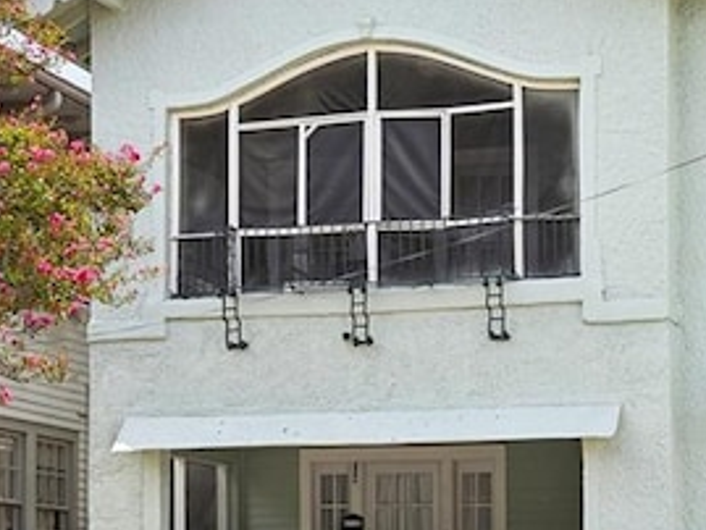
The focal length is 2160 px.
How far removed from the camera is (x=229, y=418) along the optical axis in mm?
18561

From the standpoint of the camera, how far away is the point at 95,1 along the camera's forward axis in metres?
19.3

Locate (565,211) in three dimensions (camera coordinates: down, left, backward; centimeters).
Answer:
(-45, -175, -1780)

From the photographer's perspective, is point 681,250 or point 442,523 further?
point 442,523

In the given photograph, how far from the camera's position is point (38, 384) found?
23.3m

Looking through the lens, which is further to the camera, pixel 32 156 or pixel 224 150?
pixel 224 150

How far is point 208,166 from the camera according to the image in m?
19.2

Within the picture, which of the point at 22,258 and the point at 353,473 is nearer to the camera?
the point at 22,258

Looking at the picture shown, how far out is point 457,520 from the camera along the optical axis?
69.0 ft

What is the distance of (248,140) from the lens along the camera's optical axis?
62.3 ft

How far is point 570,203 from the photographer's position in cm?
1781

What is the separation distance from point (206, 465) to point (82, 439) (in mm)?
4479

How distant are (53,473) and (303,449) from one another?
12.9 ft

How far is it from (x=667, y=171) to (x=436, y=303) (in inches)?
87.4

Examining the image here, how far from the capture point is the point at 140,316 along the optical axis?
62.3 feet

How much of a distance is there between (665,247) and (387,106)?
2832mm

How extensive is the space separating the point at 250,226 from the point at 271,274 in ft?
1.54

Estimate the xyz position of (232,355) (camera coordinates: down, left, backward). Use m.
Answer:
(0.78, 1.03, -18.73)

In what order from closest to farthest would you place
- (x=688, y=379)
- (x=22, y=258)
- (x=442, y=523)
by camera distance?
1. (x=22, y=258)
2. (x=688, y=379)
3. (x=442, y=523)

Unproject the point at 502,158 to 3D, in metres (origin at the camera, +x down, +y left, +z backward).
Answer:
(-0.90, -1.26, -18.23)

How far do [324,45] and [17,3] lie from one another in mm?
4887

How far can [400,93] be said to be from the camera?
18575mm

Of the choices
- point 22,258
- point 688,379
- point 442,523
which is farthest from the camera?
point 442,523
